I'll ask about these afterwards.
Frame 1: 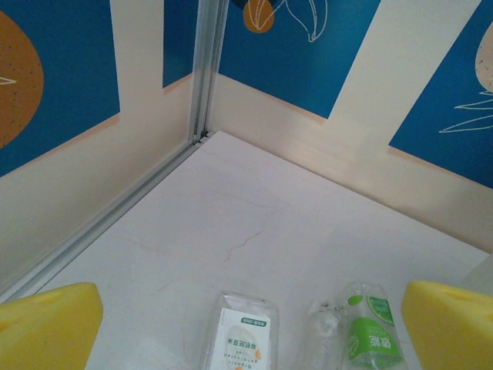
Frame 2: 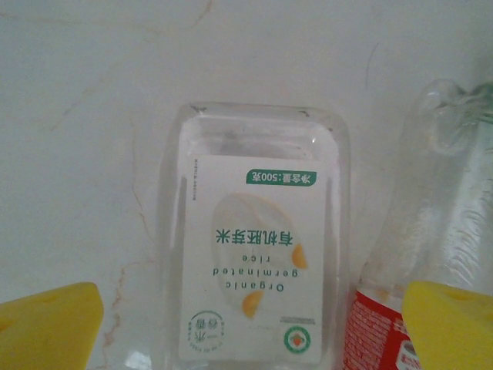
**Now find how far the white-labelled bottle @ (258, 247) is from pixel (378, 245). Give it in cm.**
approx. 7.5 centimetres

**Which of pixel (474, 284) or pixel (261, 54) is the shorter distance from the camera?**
pixel (474, 284)

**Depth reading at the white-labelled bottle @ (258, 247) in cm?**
approx. 12.9 centimetres

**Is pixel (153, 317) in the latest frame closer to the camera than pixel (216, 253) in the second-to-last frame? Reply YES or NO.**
YES

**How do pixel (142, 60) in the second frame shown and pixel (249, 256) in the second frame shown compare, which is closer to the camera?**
pixel (249, 256) in the second frame shown

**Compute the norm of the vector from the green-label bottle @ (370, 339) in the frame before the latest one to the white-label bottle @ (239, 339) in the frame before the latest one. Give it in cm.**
approx. 16.2 centimetres

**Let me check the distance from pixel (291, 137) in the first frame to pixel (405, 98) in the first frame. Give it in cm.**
approx. 22.8 centimetres

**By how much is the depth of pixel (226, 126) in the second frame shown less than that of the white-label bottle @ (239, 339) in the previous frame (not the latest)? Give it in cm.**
20.6 centimetres

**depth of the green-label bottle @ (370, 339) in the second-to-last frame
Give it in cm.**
approx. 36.5 centimetres

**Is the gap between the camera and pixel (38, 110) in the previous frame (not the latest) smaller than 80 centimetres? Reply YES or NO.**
YES

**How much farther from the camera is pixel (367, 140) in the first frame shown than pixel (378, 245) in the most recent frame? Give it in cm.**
42.3 centimetres

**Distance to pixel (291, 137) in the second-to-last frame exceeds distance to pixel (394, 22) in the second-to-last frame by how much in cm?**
approx. 19.0 centimetres

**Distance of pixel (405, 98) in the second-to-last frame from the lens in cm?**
approx. 51.6 centimetres

